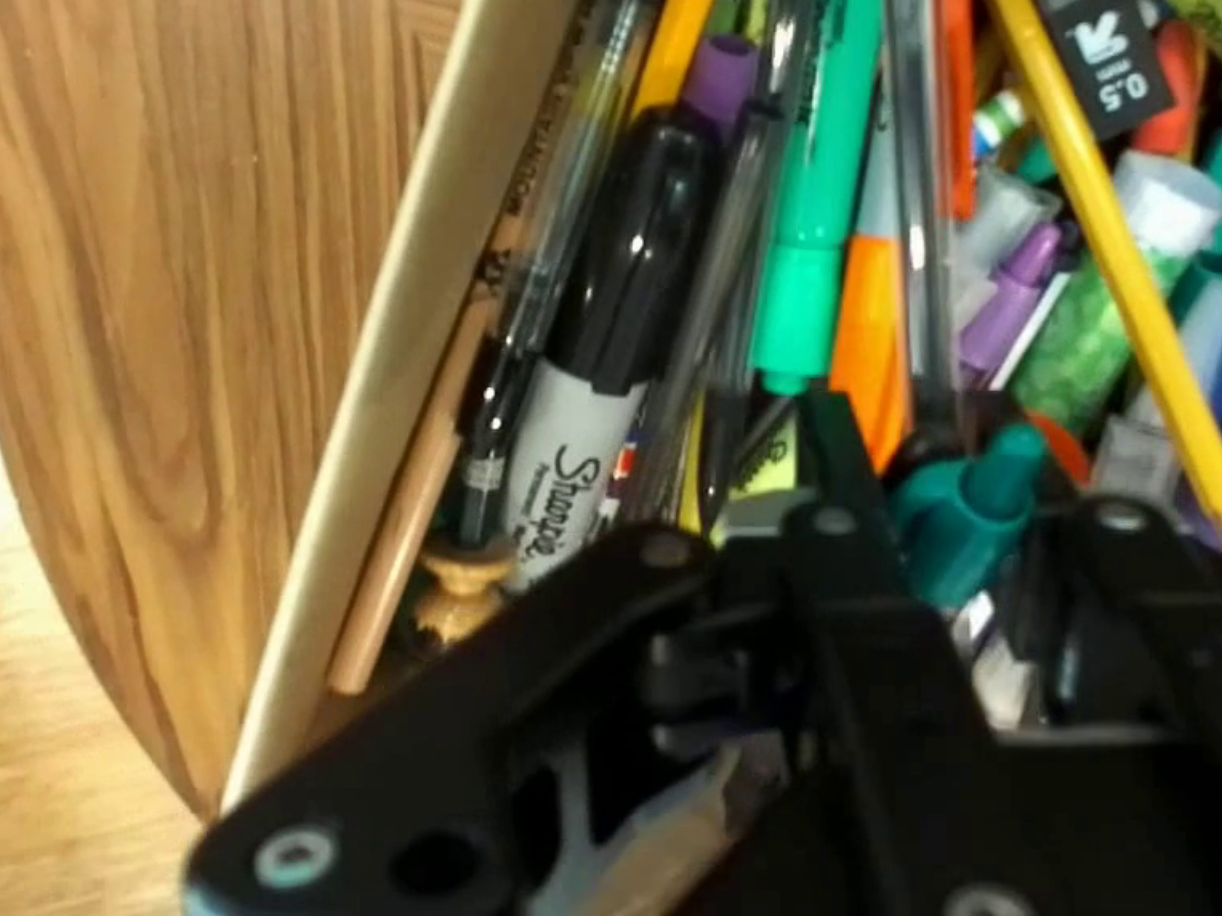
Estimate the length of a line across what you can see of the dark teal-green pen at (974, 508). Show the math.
Physical size ≈ 1.5 cm
Edges: (952, 460), (1000, 565)
Apparent size = sqrt((1000 - 952)^2 + (565 - 460)^2) = 115 px
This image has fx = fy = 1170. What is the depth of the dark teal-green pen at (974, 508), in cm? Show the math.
Distance from the camera = focal length * physical size / apparent size = 1170 * 1.5 / 115 = 15.3 cm
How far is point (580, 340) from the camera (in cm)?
19.9
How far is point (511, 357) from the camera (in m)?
0.199
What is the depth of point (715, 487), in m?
0.217
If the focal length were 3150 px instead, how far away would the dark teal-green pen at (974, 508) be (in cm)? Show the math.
Distance from the camera = focal length * physical size / apparent size = 3150 * 1.5 / 115 = 41.1 cm
